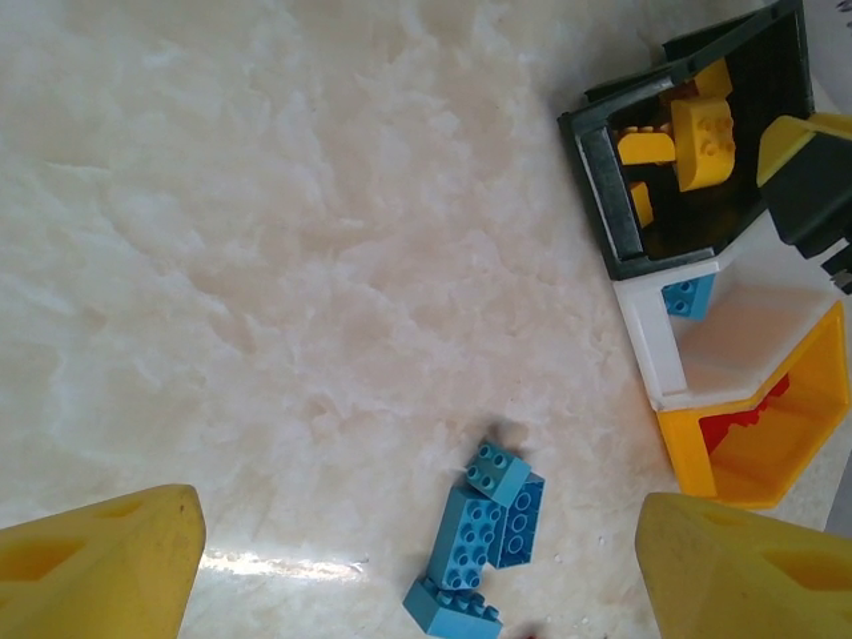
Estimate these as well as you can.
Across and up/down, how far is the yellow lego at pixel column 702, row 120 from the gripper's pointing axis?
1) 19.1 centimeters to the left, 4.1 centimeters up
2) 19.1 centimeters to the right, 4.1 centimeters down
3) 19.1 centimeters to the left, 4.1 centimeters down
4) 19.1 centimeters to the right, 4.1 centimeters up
4
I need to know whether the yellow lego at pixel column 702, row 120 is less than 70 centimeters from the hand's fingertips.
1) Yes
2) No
1
